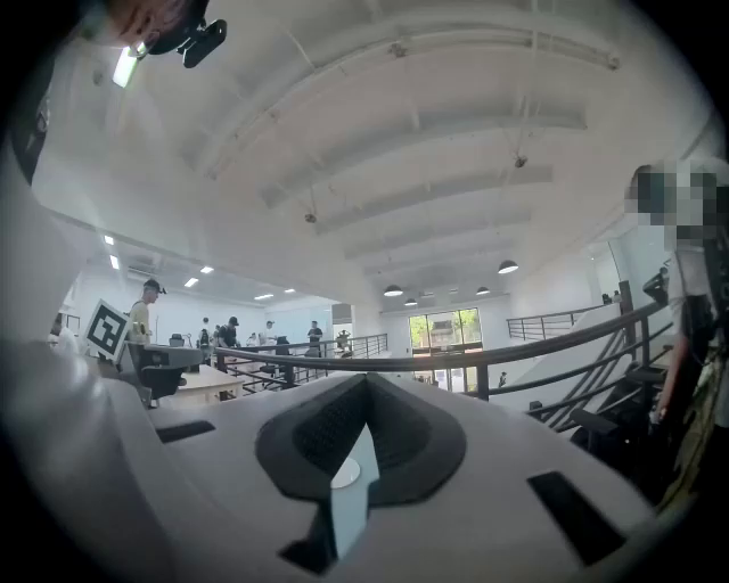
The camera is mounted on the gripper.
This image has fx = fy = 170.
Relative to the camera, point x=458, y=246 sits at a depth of 478.5 cm.
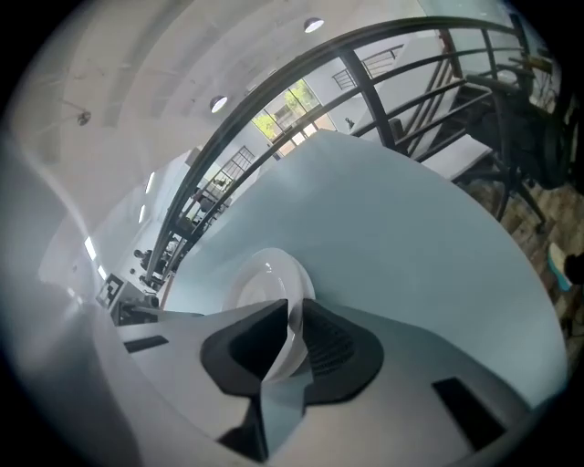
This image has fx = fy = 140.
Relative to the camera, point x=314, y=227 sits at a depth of 19.0 cm.
